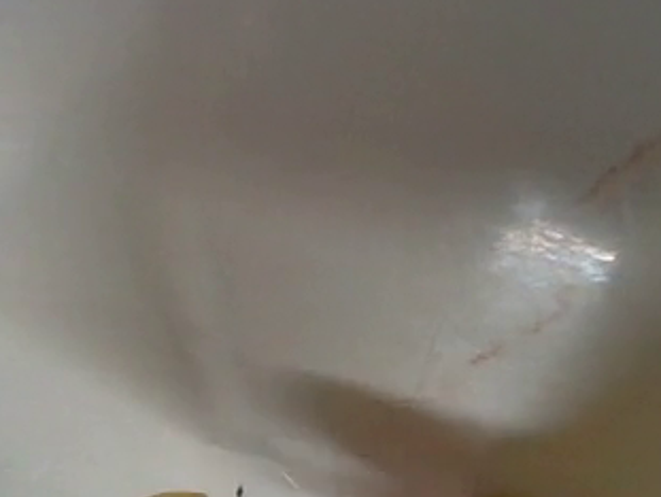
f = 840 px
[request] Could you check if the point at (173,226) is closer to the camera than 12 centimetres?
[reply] yes
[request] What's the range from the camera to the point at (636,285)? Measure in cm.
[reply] 6.6 centimetres
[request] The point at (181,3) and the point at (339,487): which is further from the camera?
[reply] the point at (339,487)
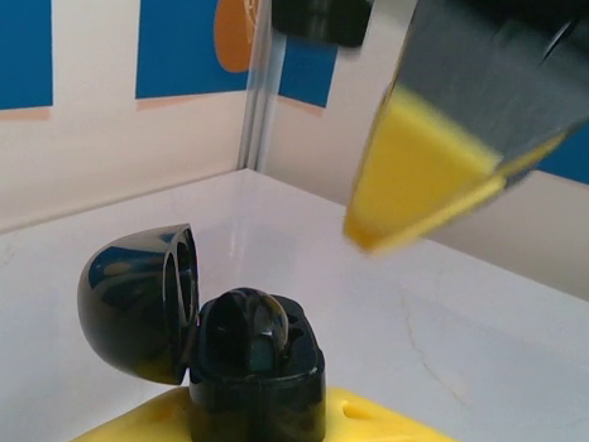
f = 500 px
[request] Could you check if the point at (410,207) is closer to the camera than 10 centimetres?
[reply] no
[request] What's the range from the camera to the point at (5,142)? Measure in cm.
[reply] 52.5 centimetres
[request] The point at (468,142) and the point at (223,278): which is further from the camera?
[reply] the point at (223,278)
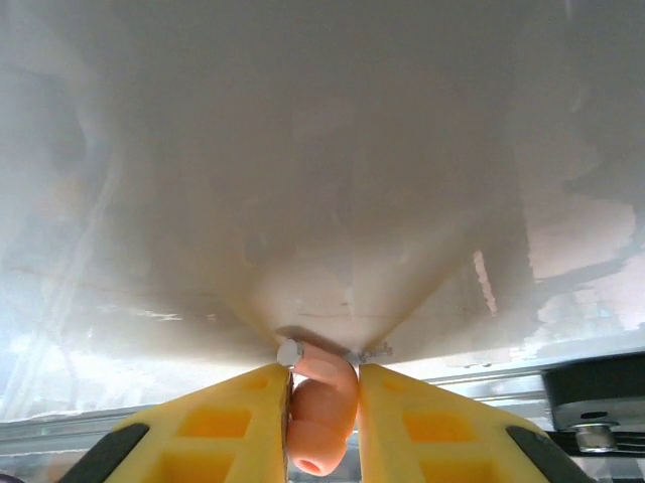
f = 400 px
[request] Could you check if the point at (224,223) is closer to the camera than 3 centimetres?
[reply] no
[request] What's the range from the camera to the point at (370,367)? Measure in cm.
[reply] 8.6 centimetres
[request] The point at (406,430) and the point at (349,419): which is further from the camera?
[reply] the point at (349,419)
